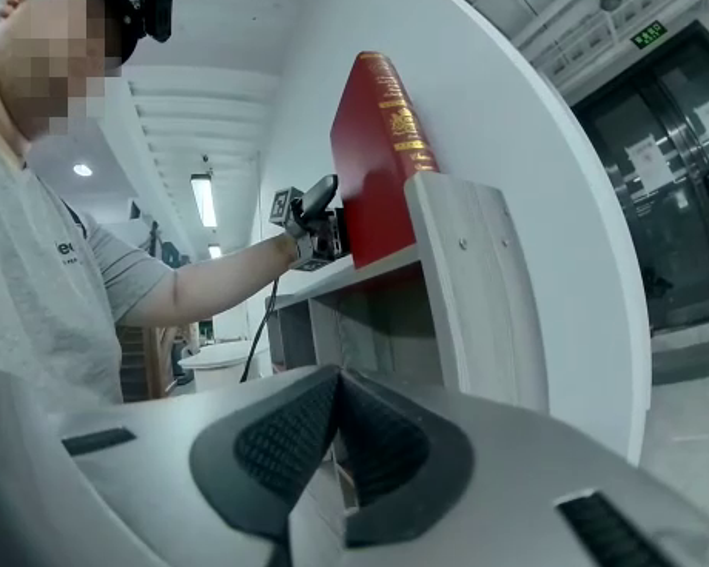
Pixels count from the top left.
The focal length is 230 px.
> Quick one: depth of pixel (366, 205)? Reply in plain English.
From the viewpoint of this photo, pixel (366, 205) is 0.273 m away.
> Compute the depth of pixel (486, 222) in camera coordinates. Reply in plain English.
The depth of pixel (486, 222) is 0.174 m.
> Can you tell how much farther the camera is from pixel (344, 356) than from pixel (420, 205)? Reply in plain English.
Along the viewing axis, pixel (344, 356) lies beyond pixel (420, 205) by 0.224 m.
> What's the camera depth reading for pixel (483, 372)? Reply in plain English.
By my estimate, pixel (483, 372) is 0.140 m from the camera.
> Camera distance of pixel (184, 222)? Reply in plain English.
Pixel (184, 222) lies at roughly 2.935 m from the camera.
> Work out how far pixel (541, 153) is from the camera's viewpoint. Reply in plain English.
Relative to the camera, pixel (541, 153) sits at a depth of 0.169 m.
